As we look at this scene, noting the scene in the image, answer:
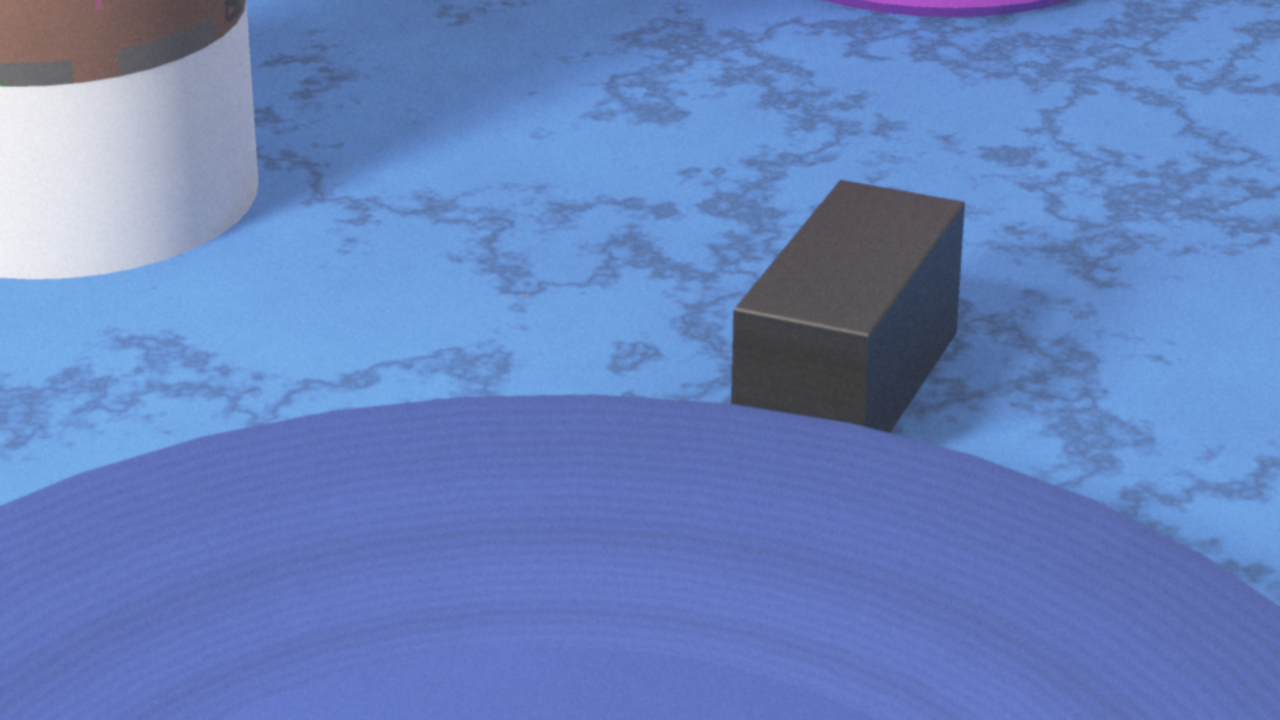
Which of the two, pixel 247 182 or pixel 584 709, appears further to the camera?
pixel 247 182

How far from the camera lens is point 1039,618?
43.0cm

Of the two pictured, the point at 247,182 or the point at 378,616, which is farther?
the point at 247,182

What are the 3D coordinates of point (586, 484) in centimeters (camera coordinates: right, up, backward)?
(-0.9, -2.0, -46.1)

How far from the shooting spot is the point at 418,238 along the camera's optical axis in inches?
22.32

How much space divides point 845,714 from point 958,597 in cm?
2.8

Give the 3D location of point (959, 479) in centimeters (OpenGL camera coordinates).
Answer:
(5.1, -1.9, -45.6)

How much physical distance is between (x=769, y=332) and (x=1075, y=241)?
0.107 metres

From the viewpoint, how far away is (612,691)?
1.404 feet

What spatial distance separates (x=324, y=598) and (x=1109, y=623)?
11.9 cm

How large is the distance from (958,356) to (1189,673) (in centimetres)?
12.2

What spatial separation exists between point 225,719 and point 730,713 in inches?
2.91

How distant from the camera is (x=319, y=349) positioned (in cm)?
52.7

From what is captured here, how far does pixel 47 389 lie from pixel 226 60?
0.263ft

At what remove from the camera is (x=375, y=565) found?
17.60 inches

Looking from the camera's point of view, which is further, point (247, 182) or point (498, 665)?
point (247, 182)

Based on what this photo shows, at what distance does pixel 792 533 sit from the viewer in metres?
0.451

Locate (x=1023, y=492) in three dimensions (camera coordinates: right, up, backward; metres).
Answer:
(0.060, -0.021, -0.452)

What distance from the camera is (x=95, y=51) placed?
0.532 metres

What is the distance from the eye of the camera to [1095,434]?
502 mm

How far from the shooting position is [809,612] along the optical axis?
43.9cm
